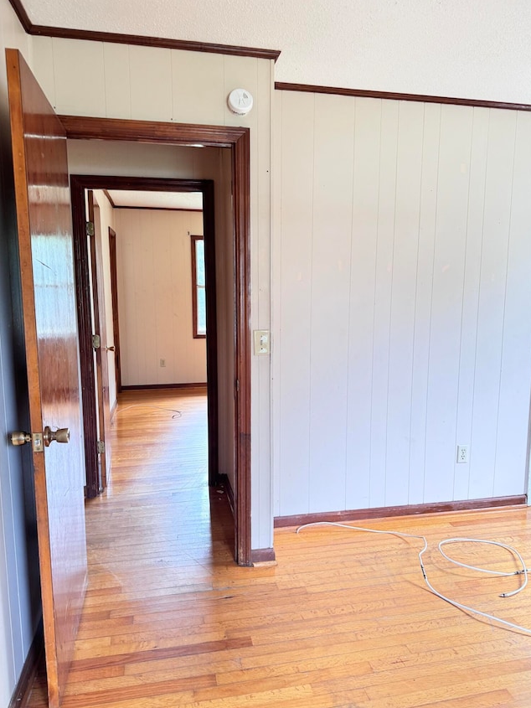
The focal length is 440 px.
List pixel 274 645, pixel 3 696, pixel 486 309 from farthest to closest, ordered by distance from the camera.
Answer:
pixel 486 309 → pixel 274 645 → pixel 3 696

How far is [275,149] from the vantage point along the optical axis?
7.84ft

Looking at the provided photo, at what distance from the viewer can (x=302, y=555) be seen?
2.40m

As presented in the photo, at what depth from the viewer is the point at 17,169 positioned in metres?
1.25

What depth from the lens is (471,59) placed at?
84.8 inches

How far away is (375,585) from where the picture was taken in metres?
2.16

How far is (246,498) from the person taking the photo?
7.41ft

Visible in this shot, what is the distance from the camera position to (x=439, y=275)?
2.70 meters

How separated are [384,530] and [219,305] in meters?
1.85

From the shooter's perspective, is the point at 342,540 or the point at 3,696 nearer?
the point at 3,696

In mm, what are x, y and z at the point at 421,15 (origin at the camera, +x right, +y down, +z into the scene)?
(635, -1376, 1800)

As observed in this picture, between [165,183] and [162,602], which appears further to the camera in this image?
[165,183]

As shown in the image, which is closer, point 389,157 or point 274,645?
point 274,645

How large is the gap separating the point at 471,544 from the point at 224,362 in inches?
75.2

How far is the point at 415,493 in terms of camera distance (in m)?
2.84

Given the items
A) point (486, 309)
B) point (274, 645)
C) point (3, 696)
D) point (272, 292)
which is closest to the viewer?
point (3, 696)

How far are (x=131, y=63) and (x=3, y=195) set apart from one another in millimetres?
914

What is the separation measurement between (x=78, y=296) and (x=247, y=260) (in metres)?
1.50

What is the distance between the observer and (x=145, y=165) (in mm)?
2967

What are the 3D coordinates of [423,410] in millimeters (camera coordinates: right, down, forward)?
(993, 353, 2781)

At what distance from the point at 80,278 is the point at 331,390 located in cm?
183

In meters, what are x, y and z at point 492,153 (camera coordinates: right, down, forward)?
(1.37, -1.21, 2.67)

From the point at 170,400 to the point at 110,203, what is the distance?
8.79 ft
